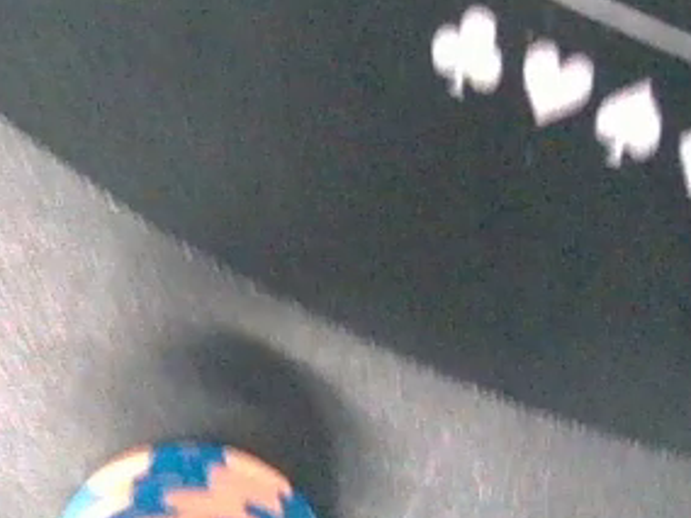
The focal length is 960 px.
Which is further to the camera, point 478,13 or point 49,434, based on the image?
point 49,434

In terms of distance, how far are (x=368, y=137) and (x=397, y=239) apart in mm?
14

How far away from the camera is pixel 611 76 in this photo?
115mm

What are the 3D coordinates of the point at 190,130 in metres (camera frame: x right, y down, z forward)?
(-0.019, -0.016, 0.119)

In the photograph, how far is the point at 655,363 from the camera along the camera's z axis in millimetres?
127

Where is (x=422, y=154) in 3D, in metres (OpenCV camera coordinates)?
(0.010, -0.013, 0.119)

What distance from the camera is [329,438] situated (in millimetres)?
133

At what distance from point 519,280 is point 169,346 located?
0.048 metres

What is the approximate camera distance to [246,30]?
115 mm

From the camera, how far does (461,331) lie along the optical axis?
0.413 feet

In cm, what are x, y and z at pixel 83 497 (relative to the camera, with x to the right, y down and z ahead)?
(-3.7, 3.3, 13.4)

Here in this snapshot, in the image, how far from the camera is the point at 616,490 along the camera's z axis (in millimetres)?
134

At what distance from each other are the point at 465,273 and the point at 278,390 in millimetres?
30

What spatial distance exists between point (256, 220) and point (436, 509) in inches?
1.93

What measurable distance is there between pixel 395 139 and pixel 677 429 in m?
0.055

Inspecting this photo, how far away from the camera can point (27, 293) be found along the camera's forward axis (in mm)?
128

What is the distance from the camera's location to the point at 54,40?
116 mm

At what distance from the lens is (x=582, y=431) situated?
0.433 feet
